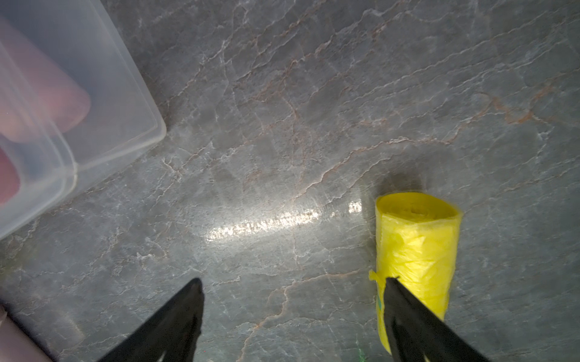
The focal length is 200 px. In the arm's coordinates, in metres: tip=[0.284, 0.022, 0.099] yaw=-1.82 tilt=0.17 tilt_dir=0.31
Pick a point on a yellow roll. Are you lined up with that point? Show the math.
Yellow roll: pixel (417, 244)
Where the gripper would land: (301, 204)
Gap right in the image ≈ 0.074 m
Gap up in the image ≈ 0.002 m
Image right, in the arm's axes = (cos(yaw), sin(yaw)) = (cos(-1.82), sin(-1.82)) = (-0.247, -0.969)
Image up, in the arm's axes = (-sin(yaw), cos(yaw)) = (0.969, -0.247)
Move = gap right * image right + gap up * image up = 0.074 * (-0.247, -0.969) + 0.002 * (0.969, -0.247) = (-0.016, -0.072) m
New position = tip + move = (0.284, 0.022) + (-0.016, -0.072) = (0.268, -0.050) m
Distance to move = sqrt((-0.016)^2 + (-0.072)^2) = 0.074 m
Lined up (within 0.02 m)? 0.074 >= 0.02, so no
